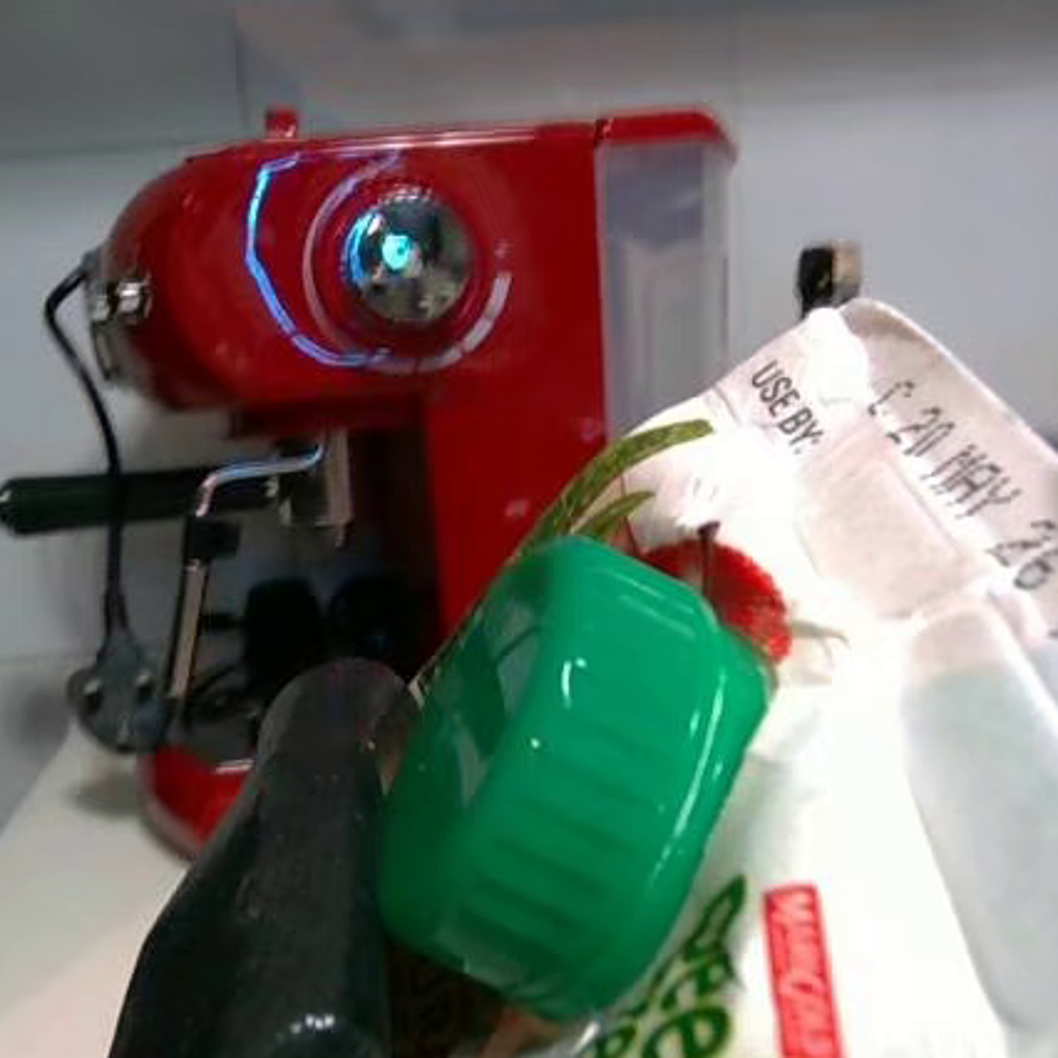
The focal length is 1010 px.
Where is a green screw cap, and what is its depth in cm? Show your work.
Position in the image: (569, 768)
Edges: (468, 972), (666, 574)
Size in the image = sqrt((666 - 468)**2 + (972 - 574)**2) = 445 px
True size ~ 2.8 cm
Distance from the camera = focal length * true size / size in the image = 1010 * 2.8 / 445 = 6.4 cm
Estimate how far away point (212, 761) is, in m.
0.41
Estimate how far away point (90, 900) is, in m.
0.39
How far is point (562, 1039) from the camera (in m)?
0.07
